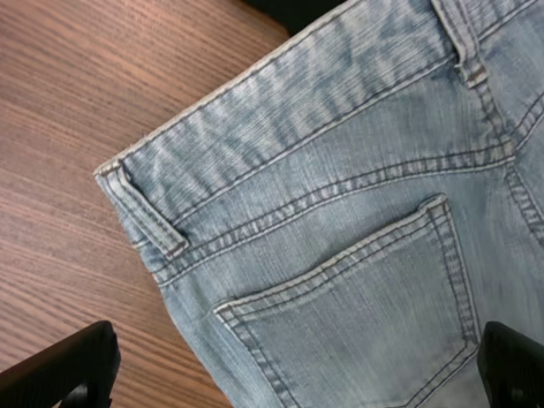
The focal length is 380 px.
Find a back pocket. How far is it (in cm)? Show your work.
Location: (359, 334)
Endpoints: (268, 382), (467, 282)
Span in the image = sqrt((467 - 268)^2 + (382 - 282)^2) = 223 px
Physical span ≈ 12.9 cm
Depth = focal length * physical span / span in the image = 380 * 12.9 / 223 = 22.0 cm
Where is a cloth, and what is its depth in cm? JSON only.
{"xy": [405, 191], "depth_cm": 19.4}
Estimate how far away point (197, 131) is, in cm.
17.2
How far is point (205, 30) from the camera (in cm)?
16.5
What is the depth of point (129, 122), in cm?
17.5
